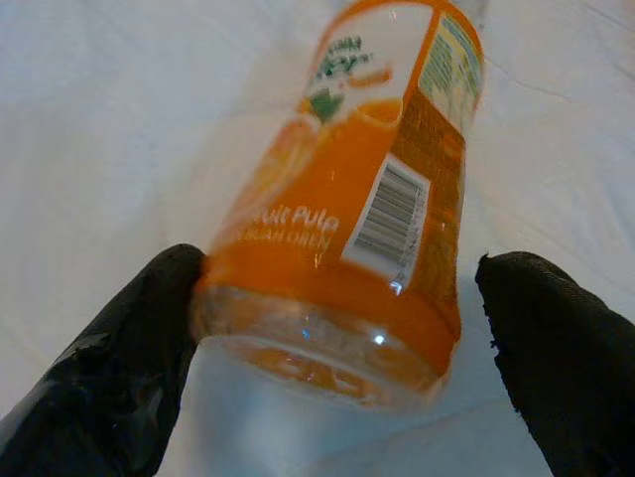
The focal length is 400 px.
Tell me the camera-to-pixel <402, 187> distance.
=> 0.086 m
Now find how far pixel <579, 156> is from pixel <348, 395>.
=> 0.130 m
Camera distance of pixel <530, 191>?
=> 0.148 m
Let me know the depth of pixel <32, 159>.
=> 0.144 m
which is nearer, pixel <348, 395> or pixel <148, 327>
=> pixel <148, 327>
